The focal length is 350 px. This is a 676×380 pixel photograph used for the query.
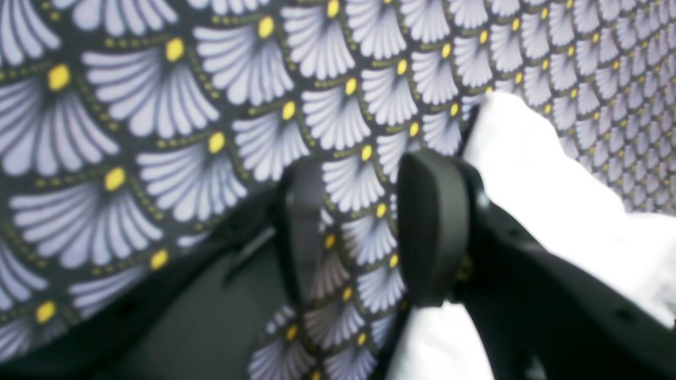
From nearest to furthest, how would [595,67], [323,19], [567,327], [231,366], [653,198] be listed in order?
[567,327] < [231,366] < [323,19] < [595,67] < [653,198]

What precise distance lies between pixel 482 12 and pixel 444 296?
0.456 feet

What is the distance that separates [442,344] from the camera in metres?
0.161

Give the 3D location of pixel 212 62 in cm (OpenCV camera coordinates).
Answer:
(-3.7, -3.8, 11.0)

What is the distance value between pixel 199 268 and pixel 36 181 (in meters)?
0.054

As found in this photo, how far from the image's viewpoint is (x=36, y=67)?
0.092 meters

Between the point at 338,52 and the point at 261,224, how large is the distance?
74 millimetres

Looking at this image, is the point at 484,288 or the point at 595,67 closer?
the point at 484,288

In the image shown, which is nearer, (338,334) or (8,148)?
(8,148)

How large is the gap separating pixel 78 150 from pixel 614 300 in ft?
0.415

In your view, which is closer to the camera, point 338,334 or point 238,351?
point 238,351

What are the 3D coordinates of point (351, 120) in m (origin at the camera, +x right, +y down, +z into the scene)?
(0.006, -0.027, 0.139)

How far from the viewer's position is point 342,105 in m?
0.136

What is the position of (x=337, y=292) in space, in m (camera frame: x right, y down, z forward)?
(0.000, 0.044, 0.149)

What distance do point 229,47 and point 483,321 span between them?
4.20 inches

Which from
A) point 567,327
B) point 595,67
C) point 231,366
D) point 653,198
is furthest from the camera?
point 653,198

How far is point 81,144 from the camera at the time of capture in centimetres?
9.8

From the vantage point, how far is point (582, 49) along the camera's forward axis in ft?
0.697

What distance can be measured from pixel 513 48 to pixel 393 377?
0.579 ft

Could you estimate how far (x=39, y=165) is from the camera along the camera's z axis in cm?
9.4

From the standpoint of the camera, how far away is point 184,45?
0.347ft

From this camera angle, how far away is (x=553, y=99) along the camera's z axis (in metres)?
0.208

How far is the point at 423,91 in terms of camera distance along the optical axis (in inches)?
6.10
